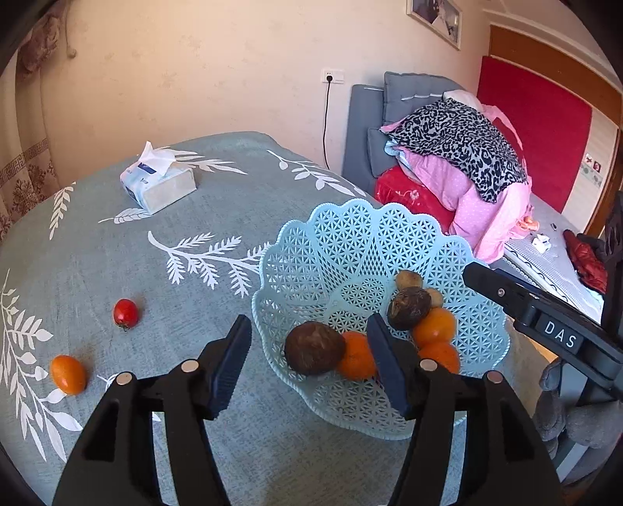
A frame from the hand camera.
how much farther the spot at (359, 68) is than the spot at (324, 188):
805 millimeters.
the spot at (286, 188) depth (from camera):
360 millimeters.
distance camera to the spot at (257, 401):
149 millimeters.
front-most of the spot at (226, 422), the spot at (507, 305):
The spot at (507, 305).
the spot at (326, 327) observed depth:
149 millimeters.
